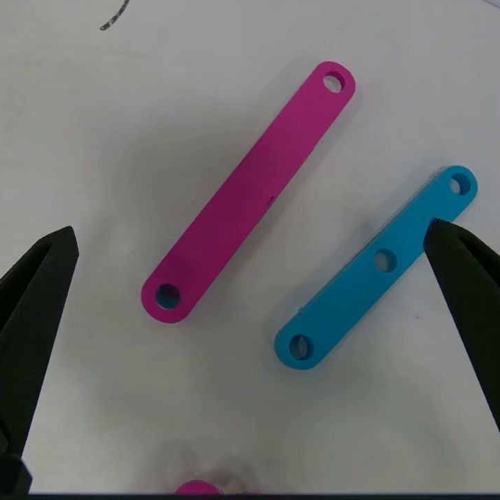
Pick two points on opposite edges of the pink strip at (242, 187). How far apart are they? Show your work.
Actual span ≈ 1.9 cm
Edges: (228, 177), (268, 207)
Span in the image = sqrt((268 - 228)^2 + (207 - 177)^2) = 50 px
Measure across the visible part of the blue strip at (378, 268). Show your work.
Actual span ≈ 1.8 cm
Edges: (361, 251), (393, 283)
Span in the image = sqrt((393 - 361)^2 + (283 - 251)^2) = 45 px
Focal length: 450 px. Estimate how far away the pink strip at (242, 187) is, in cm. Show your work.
Depth = focal length * actual span / span in the image = 450 * 1.9 / 50 = 17.1 cm
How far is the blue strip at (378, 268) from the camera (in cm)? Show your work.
Depth = focal length * actual span / span in the image = 450 * 1.8 / 45 = 18.0 cm
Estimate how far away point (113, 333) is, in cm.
17.0
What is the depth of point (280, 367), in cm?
17.8
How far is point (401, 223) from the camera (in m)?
0.19
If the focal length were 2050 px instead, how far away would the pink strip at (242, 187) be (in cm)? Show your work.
Depth = focal length * actual span / span in the image = 2050 * 1.9 / 50 = 77.9 cm
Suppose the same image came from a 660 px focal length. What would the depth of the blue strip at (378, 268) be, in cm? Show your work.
Depth = focal length * actual span / span in the image = 660 * 1.8 / 45 = 26.4 cm
